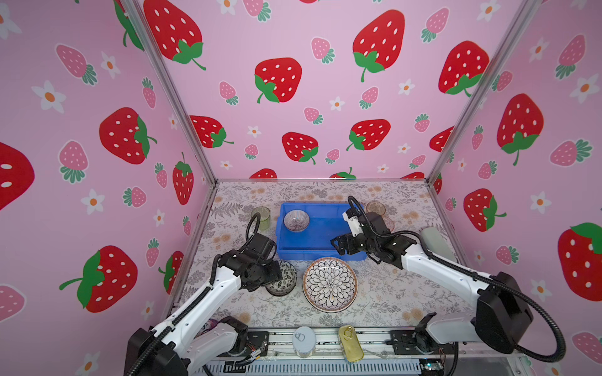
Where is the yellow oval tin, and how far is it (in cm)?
(352, 346), 71.1 cm
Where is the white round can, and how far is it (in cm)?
(304, 337), 71.7 cm
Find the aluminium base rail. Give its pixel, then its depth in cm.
(260, 353), 72.9 cm
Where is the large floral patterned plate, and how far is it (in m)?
(330, 284), 0.866 m
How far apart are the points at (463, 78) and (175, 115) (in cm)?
114.9
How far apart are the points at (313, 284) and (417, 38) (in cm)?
94.5
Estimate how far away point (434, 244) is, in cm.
96.3
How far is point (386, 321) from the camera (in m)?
0.81
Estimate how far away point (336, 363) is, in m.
0.72
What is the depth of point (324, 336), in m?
0.79
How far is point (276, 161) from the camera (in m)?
1.19
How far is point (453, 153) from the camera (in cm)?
110.3
